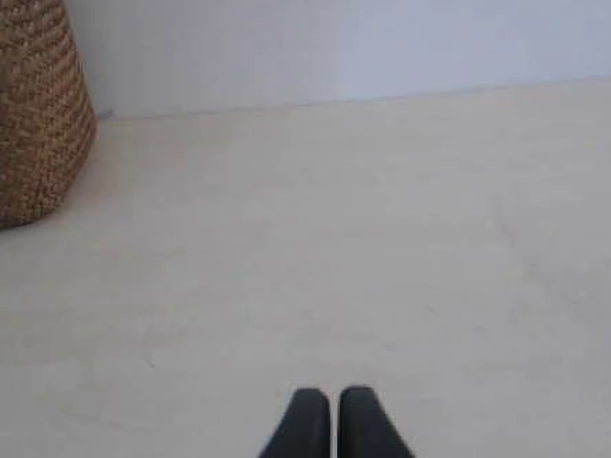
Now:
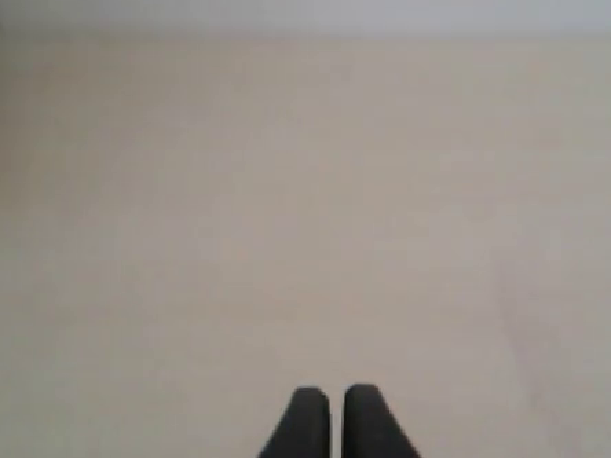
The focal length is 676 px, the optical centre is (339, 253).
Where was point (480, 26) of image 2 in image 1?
[475, 84]
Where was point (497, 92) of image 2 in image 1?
[493, 118]
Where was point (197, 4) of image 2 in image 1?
[260, 85]
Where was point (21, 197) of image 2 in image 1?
[128, 197]
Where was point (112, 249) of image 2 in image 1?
[195, 215]
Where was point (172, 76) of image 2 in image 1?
[241, 134]
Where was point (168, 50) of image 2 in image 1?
[239, 123]
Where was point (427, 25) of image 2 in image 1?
[433, 87]
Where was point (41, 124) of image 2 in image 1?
[145, 164]
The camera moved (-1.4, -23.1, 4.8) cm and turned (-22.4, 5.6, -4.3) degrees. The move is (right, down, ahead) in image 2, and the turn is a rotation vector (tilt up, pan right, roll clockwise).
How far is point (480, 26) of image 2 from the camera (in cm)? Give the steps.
Match in image 1: (475, 84)
Lens distortion: small
Corrected for the turn = (475, 84) rotated by (22.4, -5.6, 4.3) degrees = (452, -228)
Shift in y = -228 - 26 = -254 px
Pixels from centre = -228 - 253 = -481 px
Depth = (focal length · move down - pixels from centre · move ahead) / shift = (676 · (-23.1) - (-481) · 4.8) / (-254) = (-15615.6 - (-2308.8)) / (-254) = -13306.8 / (-254) = 52.4 cm
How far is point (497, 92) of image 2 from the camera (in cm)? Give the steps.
Match in image 1: (493, 118)
Lens distortion: small
Corrected for the turn = (493, 118) rotated by (22.4, -5.6, 4.3) degrees = (466, -179)
Shift in y = -179 - 92 = -271 px
Pixels from centre = -179 - 253 = -432 px
Depth = (focal length · move down - pixels from centre · move ahead) / shift = (676 · (-23.1) - (-432) · 4.8) / (-271) = (-15615.6 - (-2073.6)) / (-271) = -13542 / (-271) = 50.0 cm
